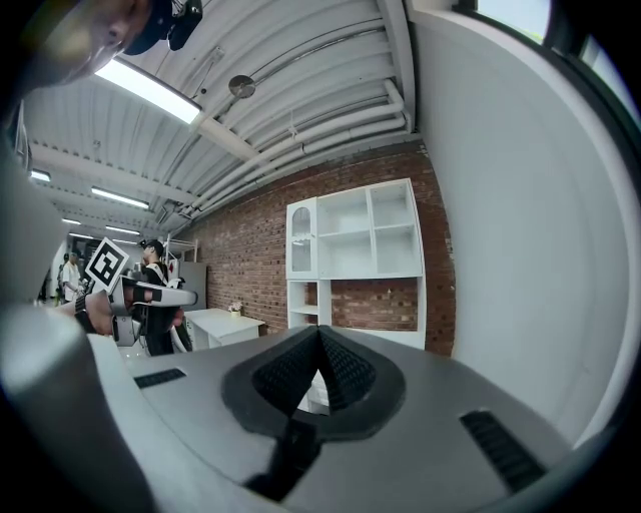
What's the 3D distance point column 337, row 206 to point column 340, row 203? about 0.05 m
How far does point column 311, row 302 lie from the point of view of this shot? about 1.39 m
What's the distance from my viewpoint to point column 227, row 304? about 2.03 m
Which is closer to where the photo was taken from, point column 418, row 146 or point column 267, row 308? point column 418, row 146
